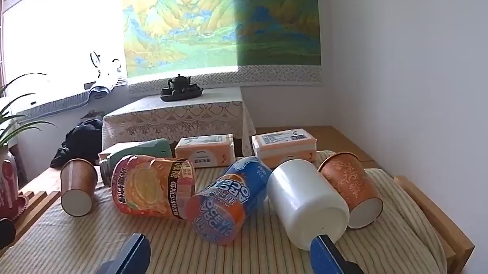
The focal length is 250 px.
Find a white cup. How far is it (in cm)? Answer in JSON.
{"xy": [308, 206], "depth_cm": 22.8}
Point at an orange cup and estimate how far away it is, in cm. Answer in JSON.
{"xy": [341, 169], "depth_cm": 29.2}
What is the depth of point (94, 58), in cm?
184.0
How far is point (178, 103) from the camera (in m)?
1.180
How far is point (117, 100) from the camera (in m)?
1.789
